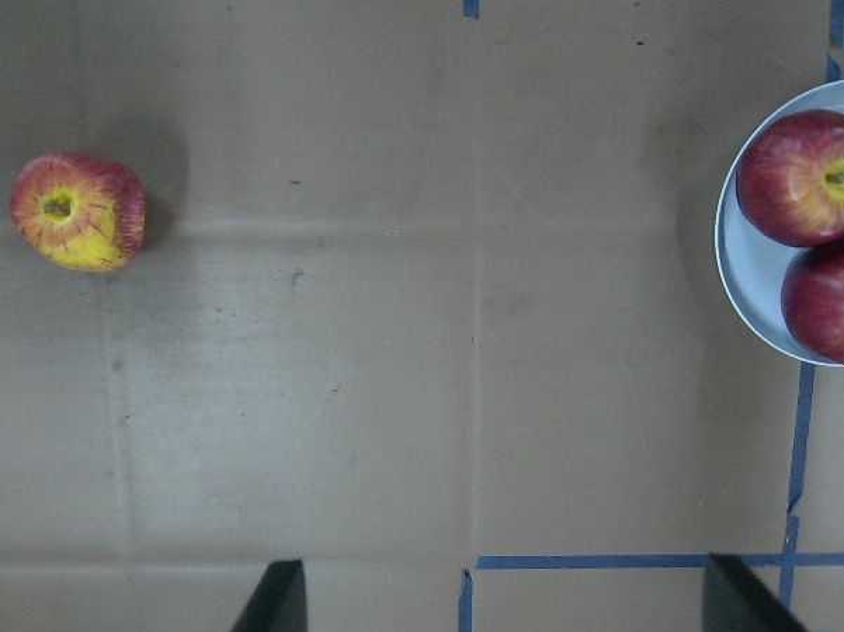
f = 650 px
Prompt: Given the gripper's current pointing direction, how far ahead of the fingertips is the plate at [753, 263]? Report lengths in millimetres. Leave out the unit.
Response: 289

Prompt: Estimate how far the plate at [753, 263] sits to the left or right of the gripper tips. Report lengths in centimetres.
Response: right 18.9

